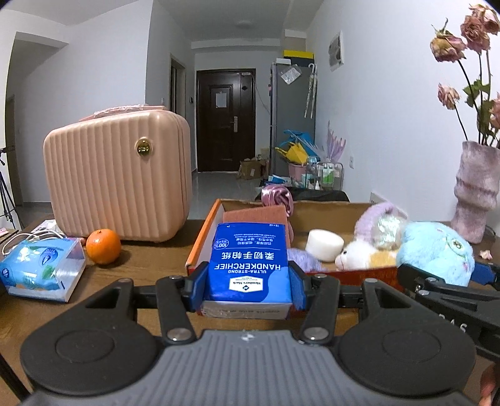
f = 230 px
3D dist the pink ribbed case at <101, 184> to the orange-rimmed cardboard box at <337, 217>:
18 in
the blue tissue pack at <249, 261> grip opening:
2 in
